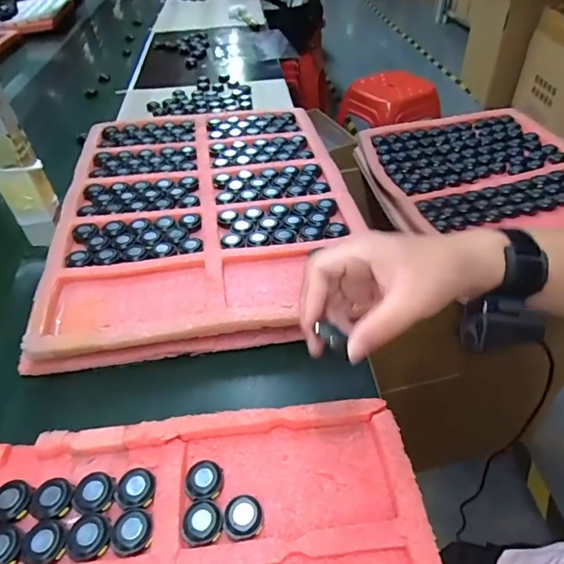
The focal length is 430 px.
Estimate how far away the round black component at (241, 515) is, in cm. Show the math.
Opposite edges: (243, 494), (243, 540)
Physical size: about 3.4 cm
Apparent size = 540 - 494 = 46 px
Depth = focal length * physical size / apparent size = 430 * 3.4 / 46 = 31.8 cm
